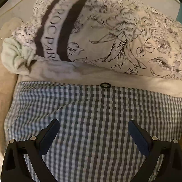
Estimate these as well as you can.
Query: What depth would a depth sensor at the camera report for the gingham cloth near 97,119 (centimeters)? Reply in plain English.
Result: 25.8 cm or so.
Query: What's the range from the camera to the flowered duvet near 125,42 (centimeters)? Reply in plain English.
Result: I'd estimate 20.9 cm.
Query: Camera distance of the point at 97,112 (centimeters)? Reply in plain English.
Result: Looks like 26.6 cm.
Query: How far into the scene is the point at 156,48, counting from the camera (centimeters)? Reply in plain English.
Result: Its depth is about 21.3 cm.
